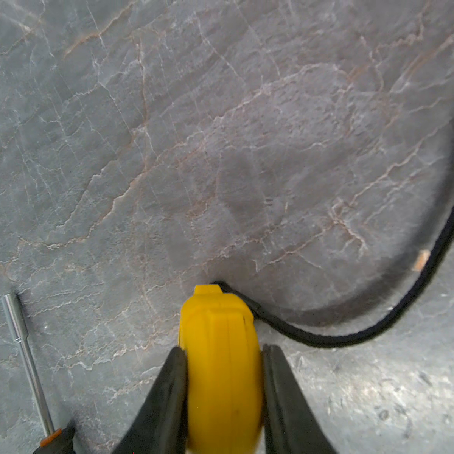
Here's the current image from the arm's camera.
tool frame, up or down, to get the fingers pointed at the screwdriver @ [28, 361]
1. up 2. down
2
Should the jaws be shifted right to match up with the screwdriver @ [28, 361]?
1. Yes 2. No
2
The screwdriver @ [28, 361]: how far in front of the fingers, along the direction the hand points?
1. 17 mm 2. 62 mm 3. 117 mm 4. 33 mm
2
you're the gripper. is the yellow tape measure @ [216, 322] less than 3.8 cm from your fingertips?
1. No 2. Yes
2
